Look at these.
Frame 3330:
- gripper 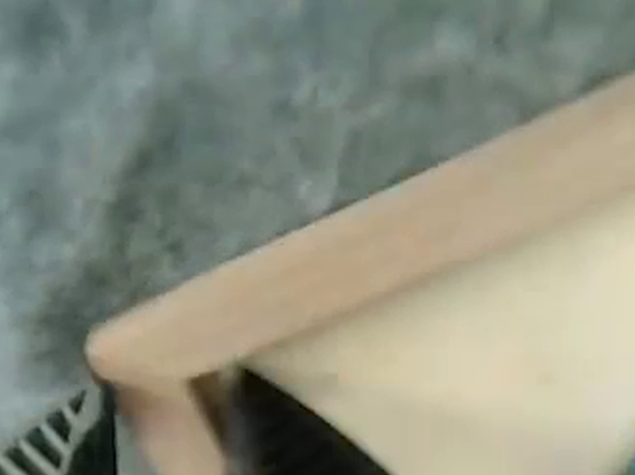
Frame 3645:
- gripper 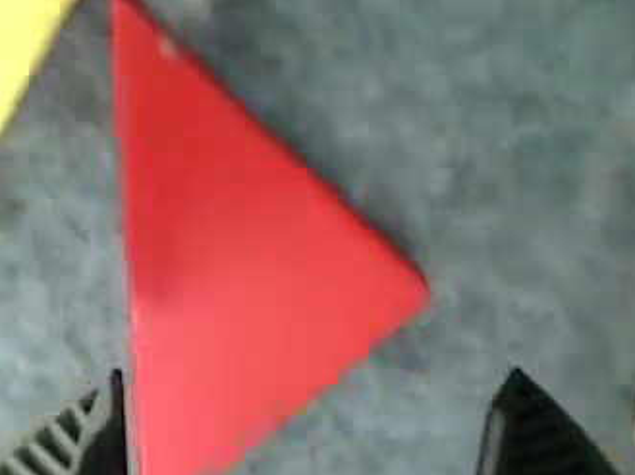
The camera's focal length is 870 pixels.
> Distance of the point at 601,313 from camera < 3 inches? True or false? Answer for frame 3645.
False.
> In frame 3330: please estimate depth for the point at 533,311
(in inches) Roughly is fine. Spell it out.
Five inches.
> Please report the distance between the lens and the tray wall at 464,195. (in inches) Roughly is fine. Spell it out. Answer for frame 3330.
Four inches.
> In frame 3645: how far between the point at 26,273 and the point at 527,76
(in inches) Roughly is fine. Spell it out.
Three inches.
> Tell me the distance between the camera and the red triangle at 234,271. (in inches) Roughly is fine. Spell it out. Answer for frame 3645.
Six inches.
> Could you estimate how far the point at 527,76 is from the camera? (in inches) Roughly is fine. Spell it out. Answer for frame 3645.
Five inches.
